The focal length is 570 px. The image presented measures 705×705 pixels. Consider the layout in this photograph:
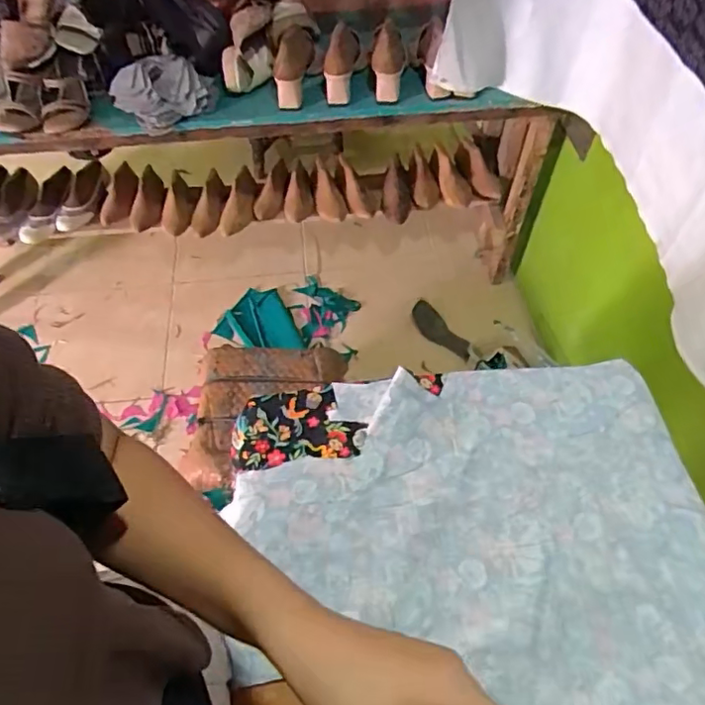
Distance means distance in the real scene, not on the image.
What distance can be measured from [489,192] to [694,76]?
2.305 feet

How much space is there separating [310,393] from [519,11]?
2.869 feet

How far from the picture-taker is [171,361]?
4.836ft

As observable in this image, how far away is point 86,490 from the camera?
0.931 feet

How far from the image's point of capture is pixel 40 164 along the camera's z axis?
1427 millimetres

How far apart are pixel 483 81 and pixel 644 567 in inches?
36.68

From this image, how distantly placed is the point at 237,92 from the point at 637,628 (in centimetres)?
114.4

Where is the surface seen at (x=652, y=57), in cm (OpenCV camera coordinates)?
(49.7, -49.0, 95.3)

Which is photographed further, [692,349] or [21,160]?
[21,160]

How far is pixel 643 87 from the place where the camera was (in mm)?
1010

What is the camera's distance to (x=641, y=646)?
1.704ft

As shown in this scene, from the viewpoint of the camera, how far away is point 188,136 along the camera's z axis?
1.156 m

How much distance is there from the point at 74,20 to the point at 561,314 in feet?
4.224

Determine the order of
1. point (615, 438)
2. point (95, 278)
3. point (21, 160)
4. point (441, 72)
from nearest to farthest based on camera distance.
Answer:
point (615, 438), point (441, 72), point (21, 160), point (95, 278)

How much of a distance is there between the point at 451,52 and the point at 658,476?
0.862 metres

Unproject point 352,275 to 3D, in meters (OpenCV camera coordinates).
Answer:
(0.001, -0.225, 1.670)

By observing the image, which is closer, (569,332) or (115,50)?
(115,50)

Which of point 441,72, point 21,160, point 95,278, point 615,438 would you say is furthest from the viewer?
point 95,278

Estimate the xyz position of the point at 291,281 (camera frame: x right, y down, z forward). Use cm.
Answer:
(-17.9, -20.7, 166.5)

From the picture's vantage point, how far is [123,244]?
1.713 metres

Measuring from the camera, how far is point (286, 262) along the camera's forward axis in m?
1.700

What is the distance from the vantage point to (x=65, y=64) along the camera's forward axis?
3.721 ft

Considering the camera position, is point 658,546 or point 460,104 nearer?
point 658,546
